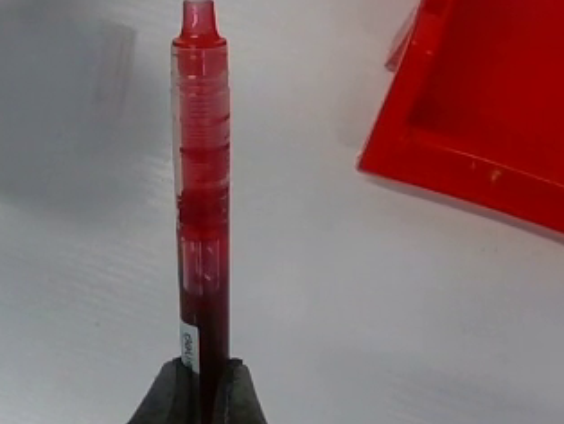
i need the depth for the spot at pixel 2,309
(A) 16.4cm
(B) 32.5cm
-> B
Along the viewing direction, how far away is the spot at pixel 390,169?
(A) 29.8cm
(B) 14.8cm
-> A
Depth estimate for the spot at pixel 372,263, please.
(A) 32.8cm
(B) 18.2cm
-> A
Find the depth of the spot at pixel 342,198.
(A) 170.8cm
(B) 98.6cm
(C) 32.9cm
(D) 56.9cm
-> C
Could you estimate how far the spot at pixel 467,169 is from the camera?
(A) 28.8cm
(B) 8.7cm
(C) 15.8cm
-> A
